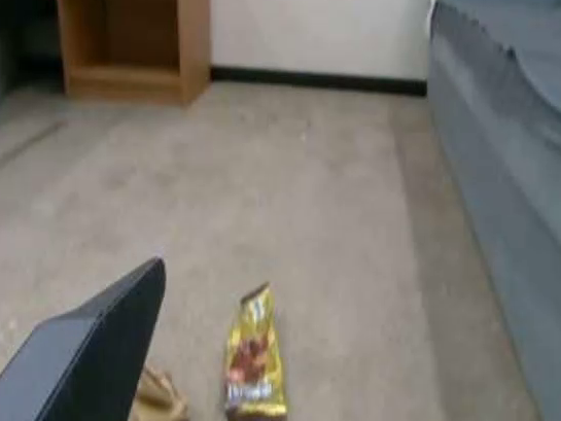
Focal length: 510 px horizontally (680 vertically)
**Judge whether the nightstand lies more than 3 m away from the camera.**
No.

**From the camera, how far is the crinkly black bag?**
Not found.

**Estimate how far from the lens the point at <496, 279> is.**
Roughly 0.76 m.

